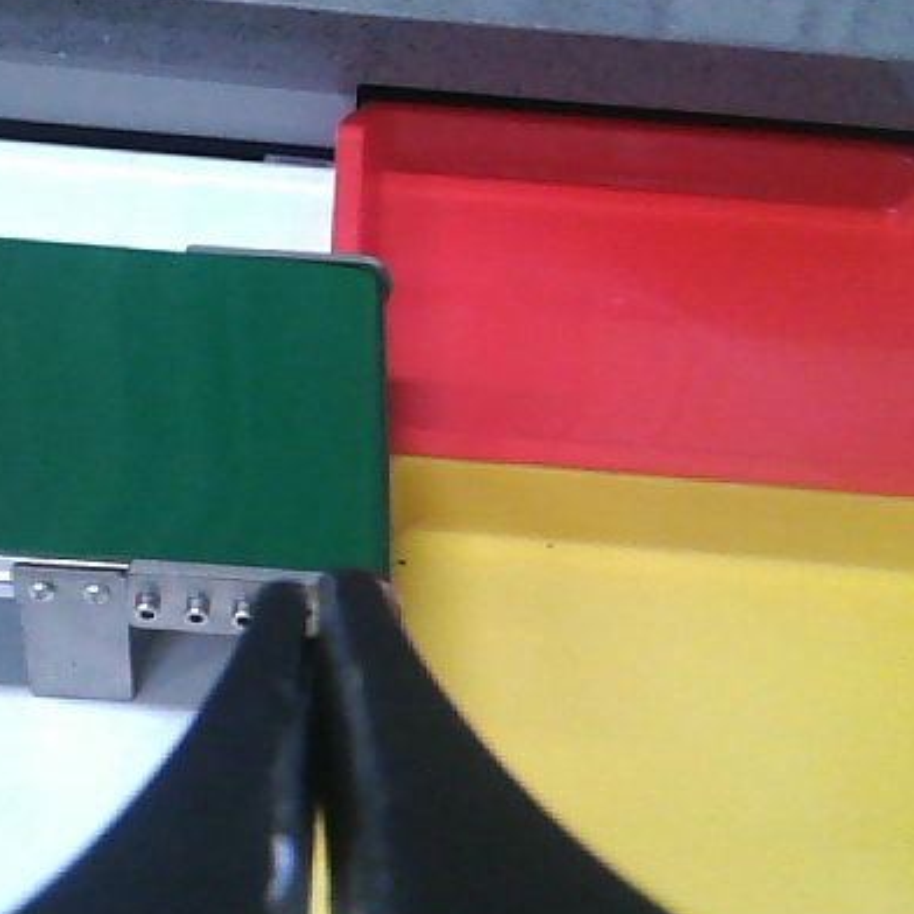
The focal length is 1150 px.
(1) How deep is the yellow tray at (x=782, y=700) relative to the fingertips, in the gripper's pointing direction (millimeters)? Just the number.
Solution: 229
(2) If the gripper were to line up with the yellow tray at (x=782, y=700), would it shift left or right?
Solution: right
